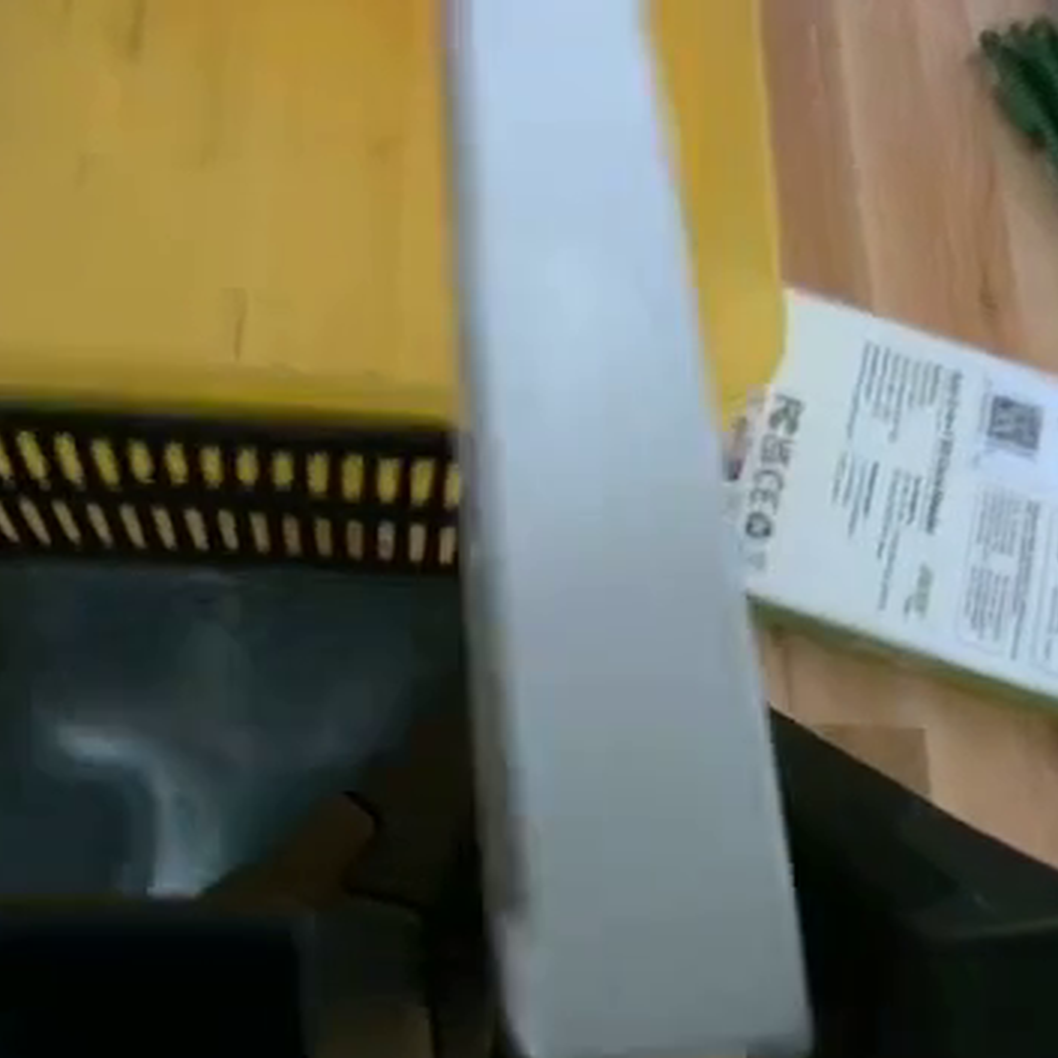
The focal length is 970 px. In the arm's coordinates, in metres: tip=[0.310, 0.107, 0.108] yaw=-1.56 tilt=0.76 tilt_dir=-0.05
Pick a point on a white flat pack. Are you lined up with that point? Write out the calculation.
White flat pack: at (594, 600)
Where the gripper would land, going straight down: (603, 718)
Error right in the image: about -0.007 m
Error up in the image: about -0.004 m
Image right, in the arm's axes = (cos(yaw), sin(yaw)) = (cos(-1.56), sin(-1.56)) = (0.011, -1.000)
Image up, in the arm's axes = (-sin(yaw), cos(yaw)) = (1.000, 0.011)
Move = error right * image right + error up * image up = -0.007 * (0.011, -1.000) + (-0.004) * (1.000, 0.011) = (-0.004, 0.007) m
New position = tip + move = (0.310, 0.107) + (-0.004, 0.007) = (0.306, 0.114) m
Distance to move = sqrt((-0.004)^2 + 0.007^2) = 0.008 m
Lined up (within 0.02 m)? 0.008 < 0.02, so yes
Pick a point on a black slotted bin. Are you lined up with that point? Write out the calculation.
Black slotted bin: at (88, 690)
Where the gripper would land, going straight down: (603, 718)
Error right in the image: about -0.098 m
Error up in the image: about 0.029 m
Image right, in the arm's axes = (cos(yaw), sin(yaw)) = (cos(-1.56), sin(-1.56)) = (0.011, -1.000)
Image up, in the arm's axes = (-sin(yaw), cos(yaw)) = (1.000, 0.011)
Move = error right * image right + error up * image up = -0.098 * (0.011, -1.000) + 0.029 * (1.000, 0.011) = (0.028, 0.098) m
New position = tip + move = (0.310, 0.107) + (0.028, 0.098) = (0.338, 0.205) m
Distance to move = sqrt(0.028^2 + 0.098^2) = 0.102 m
Lined up (within 0.02 m)? 0.102 >= 0.02, so no
